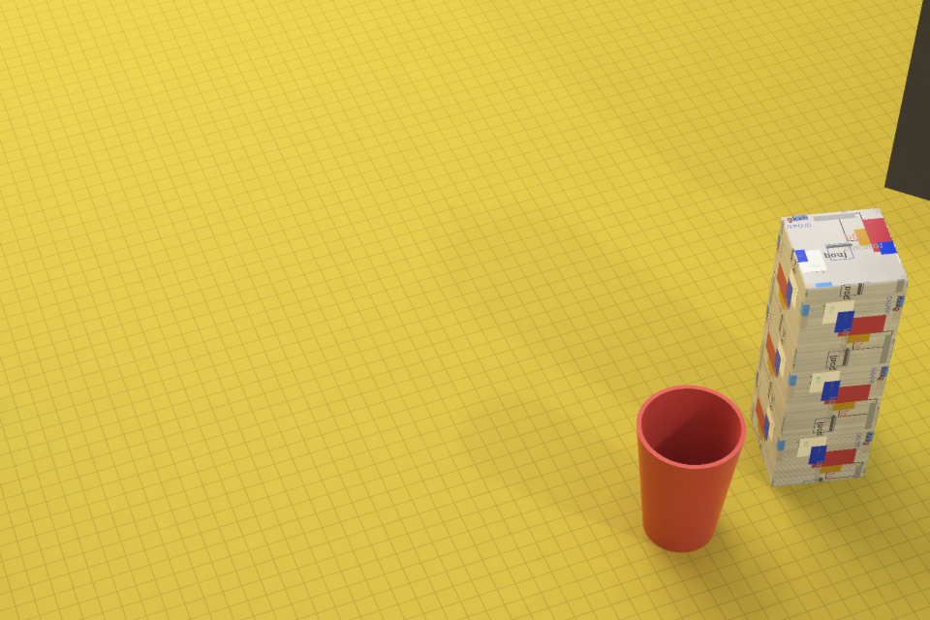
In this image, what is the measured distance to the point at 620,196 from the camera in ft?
5.12

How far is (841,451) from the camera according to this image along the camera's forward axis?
1.34 metres

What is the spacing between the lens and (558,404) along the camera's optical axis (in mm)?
1411

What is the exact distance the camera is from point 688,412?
1.30 meters

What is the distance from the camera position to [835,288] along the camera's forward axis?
122.1 cm

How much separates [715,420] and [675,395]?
32 millimetres

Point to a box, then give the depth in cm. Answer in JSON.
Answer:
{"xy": [826, 345], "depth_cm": 125.8}

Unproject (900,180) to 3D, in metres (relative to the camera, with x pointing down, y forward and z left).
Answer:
(-0.089, 1.370, -0.300)

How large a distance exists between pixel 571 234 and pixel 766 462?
0.26 metres

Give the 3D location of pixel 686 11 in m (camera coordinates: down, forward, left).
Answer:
(-0.258, 1.720, -0.191)

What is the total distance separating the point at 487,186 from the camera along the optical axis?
1.57 metres

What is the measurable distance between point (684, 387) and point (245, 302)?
36.5 centimetres

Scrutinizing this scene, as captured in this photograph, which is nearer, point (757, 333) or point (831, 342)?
point (831, 342)

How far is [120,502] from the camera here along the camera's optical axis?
1.35 metres

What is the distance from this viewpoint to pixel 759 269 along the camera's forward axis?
59.18 inches

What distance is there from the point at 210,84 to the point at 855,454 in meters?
0.63

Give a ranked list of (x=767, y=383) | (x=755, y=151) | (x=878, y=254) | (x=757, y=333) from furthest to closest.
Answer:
(x=755, y=151), (x=757, y=333), (x=767, y=383), (x=878, y=254)

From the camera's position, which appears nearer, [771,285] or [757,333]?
[771,285]
